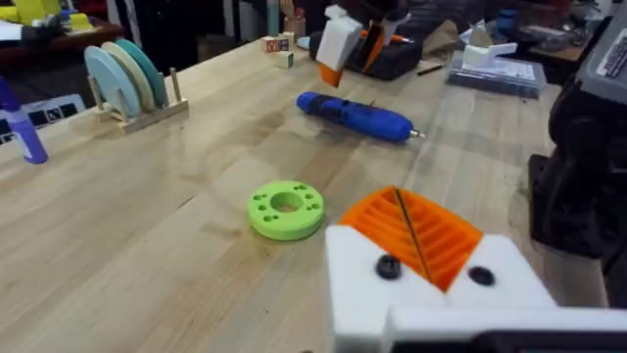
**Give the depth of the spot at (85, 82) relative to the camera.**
Approximately 56 in

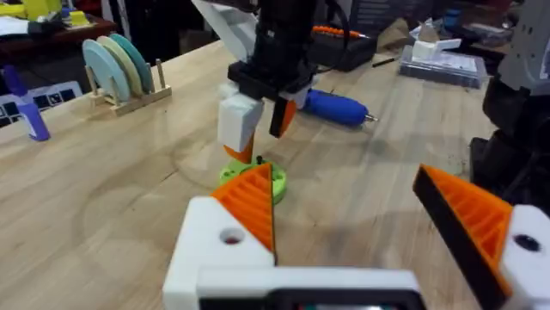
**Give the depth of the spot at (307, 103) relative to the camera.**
Approximately 23 in

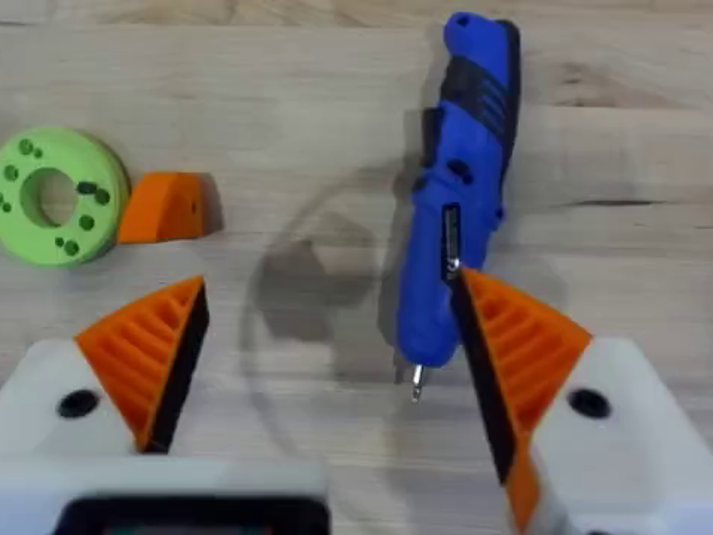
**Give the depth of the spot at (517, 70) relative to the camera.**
Approximately 12 in

